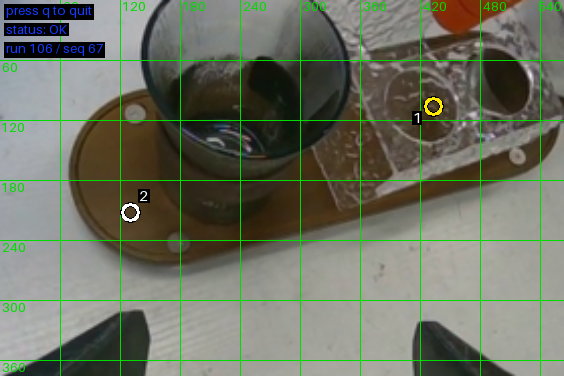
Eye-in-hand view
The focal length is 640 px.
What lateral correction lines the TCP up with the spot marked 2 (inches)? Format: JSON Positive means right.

{"right_in": -3.3}

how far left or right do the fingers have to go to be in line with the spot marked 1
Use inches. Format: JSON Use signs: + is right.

{"right_in": 2.6}

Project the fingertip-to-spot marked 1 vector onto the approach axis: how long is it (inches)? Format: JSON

{"value_in": 6.5}

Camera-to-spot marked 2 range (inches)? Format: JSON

{"value_in": 13.1}

